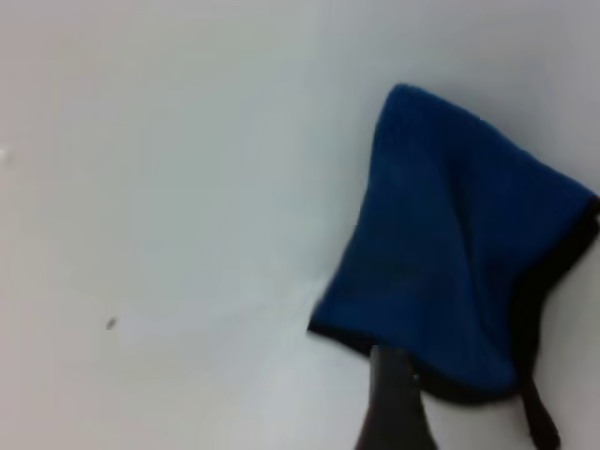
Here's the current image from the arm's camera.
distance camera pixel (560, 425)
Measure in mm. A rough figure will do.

roughly 260 millimeters

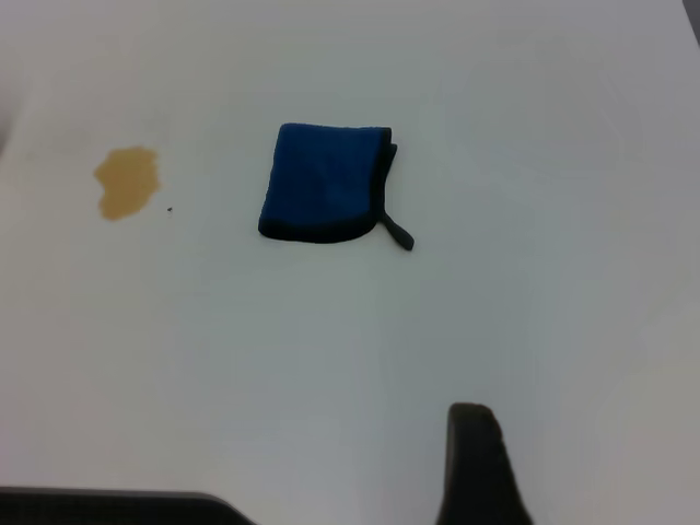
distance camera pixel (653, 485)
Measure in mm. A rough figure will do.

roughly 452 millimeters

